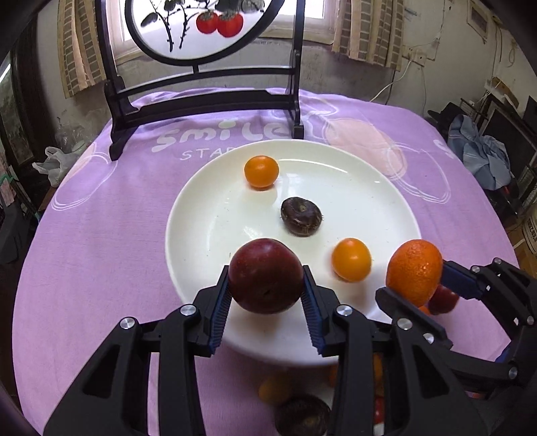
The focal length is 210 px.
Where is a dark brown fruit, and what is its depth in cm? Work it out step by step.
Location: (301, 216)
Endpoints: (280, 211), (320, 224)
Size in the image = sqrt((320 - 280)^2 + (224 - 211)^2) = 42 px
Physical size: about 4.1 cm
Distance from the camera = focal length * physical size / size in the image = 210 * 4.1 / 42 = 20.5 cm
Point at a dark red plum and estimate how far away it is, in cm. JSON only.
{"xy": [265, 276], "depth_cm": 9.5}
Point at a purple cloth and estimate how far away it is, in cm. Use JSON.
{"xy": [94, 235], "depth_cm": 19.6}
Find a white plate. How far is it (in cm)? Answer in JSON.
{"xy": [208, 215], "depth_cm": 21.4}
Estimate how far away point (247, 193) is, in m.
0.238
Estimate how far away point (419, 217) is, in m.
0.229
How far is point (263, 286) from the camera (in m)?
0.095
